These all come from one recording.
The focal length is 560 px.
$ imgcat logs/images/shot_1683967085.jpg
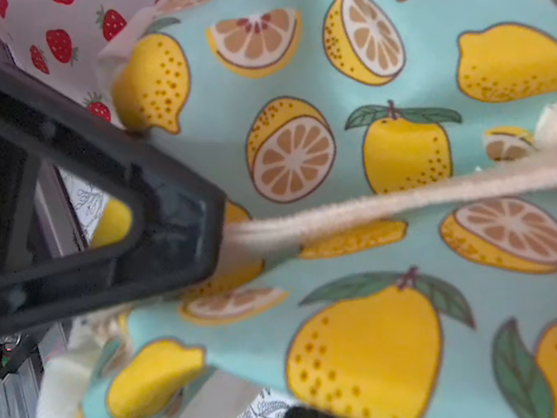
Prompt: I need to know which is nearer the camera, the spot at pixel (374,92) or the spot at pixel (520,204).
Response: The spot at pixel (520,204) is closest.

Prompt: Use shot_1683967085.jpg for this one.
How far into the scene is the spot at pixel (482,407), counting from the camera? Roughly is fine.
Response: It's roughly 0.08 metres from the lens.

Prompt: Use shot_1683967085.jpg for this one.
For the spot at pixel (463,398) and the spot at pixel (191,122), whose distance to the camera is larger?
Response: The spot at pixel (191,122) is further.

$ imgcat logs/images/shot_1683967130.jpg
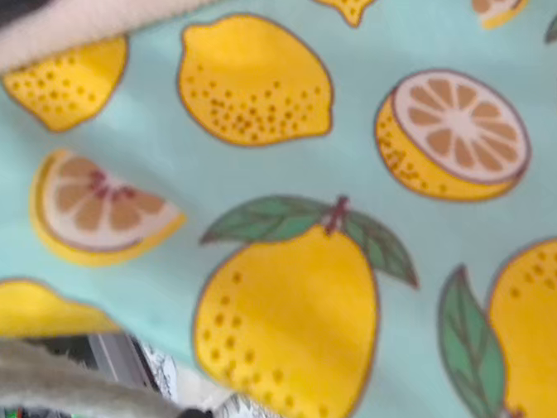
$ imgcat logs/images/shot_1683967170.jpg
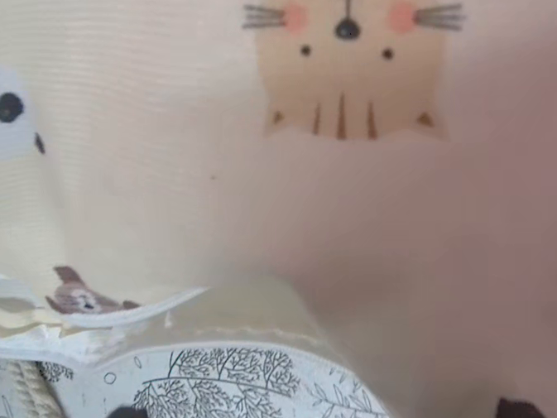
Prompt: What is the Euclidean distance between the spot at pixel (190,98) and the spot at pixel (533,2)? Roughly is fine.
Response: That's roughly 0.06 metres.

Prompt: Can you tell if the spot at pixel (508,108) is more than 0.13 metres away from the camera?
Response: no

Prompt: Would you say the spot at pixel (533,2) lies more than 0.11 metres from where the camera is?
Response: no

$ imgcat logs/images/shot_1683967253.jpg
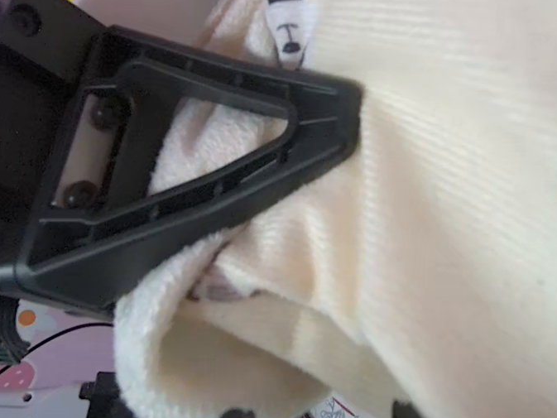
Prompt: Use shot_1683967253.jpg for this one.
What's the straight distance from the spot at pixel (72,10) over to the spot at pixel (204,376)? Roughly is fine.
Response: Just about 0.09 metres.

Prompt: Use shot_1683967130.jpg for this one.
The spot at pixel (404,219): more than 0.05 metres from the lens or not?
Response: yes

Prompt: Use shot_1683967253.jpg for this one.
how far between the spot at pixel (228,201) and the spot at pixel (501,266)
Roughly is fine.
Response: Looks like 0.06 metres.

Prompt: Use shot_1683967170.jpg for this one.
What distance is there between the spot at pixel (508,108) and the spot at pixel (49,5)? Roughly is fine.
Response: About 0.09 metres, straight-line.

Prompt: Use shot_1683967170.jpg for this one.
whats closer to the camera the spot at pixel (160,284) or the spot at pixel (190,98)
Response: It looks like the spot at pixel (190,98) is nearer.

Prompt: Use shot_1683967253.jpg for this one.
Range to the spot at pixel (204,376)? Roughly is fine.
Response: Roughly 0.12 metres from the viewpoint.

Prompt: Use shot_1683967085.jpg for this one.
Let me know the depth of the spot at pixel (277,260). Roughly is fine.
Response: Its depth is about 0.11 metres.

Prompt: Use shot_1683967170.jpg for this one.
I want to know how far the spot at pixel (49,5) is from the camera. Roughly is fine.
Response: Around 0.11 metres.

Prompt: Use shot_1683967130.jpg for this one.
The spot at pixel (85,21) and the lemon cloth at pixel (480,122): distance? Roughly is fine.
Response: Looks like 0.06 metres.

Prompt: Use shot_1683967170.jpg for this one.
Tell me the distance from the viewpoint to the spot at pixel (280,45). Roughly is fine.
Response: Around 0.09 metres.

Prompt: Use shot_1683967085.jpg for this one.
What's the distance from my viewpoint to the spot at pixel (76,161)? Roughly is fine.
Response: 0.10 metres from the camera.

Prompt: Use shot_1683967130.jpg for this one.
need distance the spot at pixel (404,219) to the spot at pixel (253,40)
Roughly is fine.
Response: They're about 0.04 metres apart.

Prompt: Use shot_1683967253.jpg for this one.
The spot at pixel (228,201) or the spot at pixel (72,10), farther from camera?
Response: The spot at pixel (72,10) is farther.

